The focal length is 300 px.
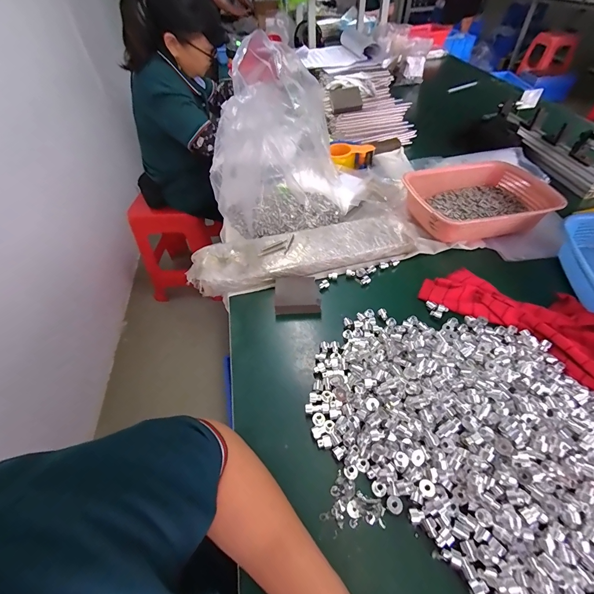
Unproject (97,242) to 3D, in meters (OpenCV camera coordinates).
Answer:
(-0.807, -0.221, 1.224)

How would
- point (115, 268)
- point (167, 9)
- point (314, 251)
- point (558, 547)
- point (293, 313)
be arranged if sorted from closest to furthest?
point (558, 547), point (293, 313), point (314, 251), point (167, 9), point (115, 268)

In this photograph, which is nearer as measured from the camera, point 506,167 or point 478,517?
point 478,517

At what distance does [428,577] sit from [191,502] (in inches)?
10.42

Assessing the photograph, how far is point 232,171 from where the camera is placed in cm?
72.8

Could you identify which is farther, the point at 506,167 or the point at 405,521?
the point at 506,167

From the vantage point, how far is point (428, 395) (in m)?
0.39

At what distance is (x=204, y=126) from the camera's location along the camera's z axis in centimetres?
92.4

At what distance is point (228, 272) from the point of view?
568 mm

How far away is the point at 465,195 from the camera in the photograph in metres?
0.73

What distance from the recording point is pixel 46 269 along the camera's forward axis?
866 mm

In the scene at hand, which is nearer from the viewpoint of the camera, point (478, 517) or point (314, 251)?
point (478, 517)

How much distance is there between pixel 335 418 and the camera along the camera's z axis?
0.41m

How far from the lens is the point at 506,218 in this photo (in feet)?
1.96

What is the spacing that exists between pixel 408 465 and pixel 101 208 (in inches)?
58.98

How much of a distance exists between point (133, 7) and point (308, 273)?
34.92 inches

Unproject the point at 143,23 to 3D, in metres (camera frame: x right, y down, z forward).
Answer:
(-0.428, -0.761, 0.846)

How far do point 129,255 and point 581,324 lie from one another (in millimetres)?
1713

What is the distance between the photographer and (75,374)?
109.0 cm

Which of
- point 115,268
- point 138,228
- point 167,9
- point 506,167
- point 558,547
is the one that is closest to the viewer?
point 558,547

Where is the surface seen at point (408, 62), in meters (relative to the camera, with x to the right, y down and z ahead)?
(0.460, -0.970, 1.256)

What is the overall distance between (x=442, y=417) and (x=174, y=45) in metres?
1.16

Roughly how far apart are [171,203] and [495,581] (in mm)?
1303
